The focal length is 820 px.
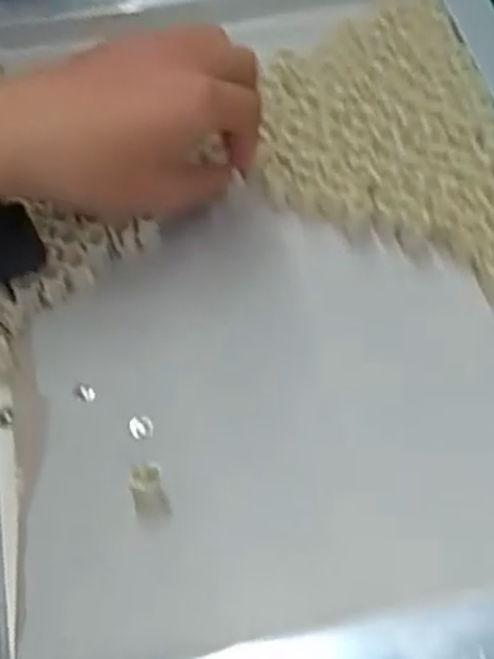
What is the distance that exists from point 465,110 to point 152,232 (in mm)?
195

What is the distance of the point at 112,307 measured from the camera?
458 millimetres

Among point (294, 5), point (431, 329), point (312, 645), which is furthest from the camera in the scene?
point (294, 5)

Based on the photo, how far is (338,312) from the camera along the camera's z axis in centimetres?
46.1

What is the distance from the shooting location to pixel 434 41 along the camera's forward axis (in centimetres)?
53.4

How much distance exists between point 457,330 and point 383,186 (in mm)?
90

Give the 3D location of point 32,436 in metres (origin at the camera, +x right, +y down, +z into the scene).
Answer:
(-0.109, 0.055, 0.417)

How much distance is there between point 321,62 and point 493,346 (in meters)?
0.212

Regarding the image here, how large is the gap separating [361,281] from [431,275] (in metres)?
0.039

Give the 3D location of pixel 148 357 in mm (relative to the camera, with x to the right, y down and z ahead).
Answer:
(-53, 16, 454)

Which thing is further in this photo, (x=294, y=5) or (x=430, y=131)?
(x=294, y=5)

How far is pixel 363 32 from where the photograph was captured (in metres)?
0.543

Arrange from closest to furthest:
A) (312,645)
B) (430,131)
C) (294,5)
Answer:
(312,645)
(430,131)
(294,5)

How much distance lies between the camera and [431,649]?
1.054ft

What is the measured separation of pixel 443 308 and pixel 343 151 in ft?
0.352

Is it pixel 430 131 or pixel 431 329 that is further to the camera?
pixel 430 131

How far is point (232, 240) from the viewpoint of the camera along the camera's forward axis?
0.477 m

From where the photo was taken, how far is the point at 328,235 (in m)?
0.469

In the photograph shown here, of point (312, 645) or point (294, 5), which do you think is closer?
point (312, 645)

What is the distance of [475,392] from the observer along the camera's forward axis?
1.402 feet

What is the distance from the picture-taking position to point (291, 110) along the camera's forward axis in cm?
49.4

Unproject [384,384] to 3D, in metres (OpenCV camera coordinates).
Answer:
(0.074, 0.030, 0.440)

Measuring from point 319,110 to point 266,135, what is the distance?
0.120 ft
